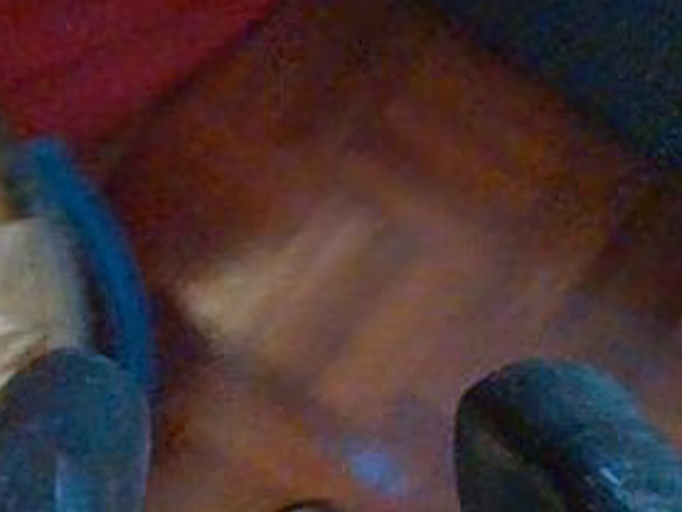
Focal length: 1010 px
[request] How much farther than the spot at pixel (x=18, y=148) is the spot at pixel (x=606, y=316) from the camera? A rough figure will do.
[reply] 255 millimetres.
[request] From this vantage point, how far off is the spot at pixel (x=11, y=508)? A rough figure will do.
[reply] 65 millimetres.
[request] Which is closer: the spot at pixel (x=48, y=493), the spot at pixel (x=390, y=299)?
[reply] The spot at pixel (x=48, y=493).
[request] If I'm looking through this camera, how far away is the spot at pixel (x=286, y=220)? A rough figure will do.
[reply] 651 millimetres.
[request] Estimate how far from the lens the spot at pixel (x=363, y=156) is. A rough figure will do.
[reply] 660 millimetres.
